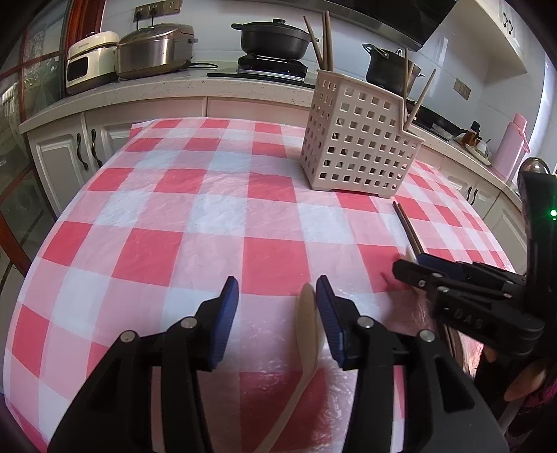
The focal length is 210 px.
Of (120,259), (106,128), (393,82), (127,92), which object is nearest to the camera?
(120,259)

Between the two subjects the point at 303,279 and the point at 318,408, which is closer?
the point at 318,408

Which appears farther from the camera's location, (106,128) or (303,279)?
(106,128)

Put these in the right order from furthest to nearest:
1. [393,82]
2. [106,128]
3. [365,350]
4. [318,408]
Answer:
[393,82], [106,128], [318,408], [365,350]

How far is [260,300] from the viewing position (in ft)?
0.499

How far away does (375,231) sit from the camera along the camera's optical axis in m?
0.234

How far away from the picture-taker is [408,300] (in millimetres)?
170

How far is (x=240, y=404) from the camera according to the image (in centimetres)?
9.7

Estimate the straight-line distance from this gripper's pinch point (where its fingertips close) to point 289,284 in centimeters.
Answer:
3.8

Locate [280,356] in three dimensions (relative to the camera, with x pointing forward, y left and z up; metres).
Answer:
(0.124, -0.002, -0.084)

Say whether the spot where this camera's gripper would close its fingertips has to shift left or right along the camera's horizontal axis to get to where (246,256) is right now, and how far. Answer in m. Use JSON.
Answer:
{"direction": "left", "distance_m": 0.026}

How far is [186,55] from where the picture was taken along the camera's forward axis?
0.553 meters

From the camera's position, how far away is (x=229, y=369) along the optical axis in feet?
0.368

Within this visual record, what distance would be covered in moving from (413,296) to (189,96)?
52.3 cm

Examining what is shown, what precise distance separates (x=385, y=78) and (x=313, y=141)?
24.66 inches

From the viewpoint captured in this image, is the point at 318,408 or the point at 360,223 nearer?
the point at 318,408

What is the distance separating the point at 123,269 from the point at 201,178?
0.149 metres

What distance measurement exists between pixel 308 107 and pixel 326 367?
1.575 ft

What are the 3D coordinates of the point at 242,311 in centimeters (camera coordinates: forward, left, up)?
(14.4, 2.5, -5.8)

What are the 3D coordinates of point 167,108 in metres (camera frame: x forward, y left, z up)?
(0.397, 0.257, 0.283)

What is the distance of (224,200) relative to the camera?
0.744ft

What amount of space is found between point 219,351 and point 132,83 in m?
0.649

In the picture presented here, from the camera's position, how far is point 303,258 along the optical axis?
0.618 feet

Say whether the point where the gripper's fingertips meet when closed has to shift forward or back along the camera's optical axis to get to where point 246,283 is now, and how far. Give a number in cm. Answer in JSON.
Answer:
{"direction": "forward", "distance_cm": 3.0}

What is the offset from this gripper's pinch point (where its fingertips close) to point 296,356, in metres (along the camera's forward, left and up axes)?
(-0.005, -0.013, -0.050)

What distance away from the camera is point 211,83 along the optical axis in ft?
1.189

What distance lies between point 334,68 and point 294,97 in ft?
2.233
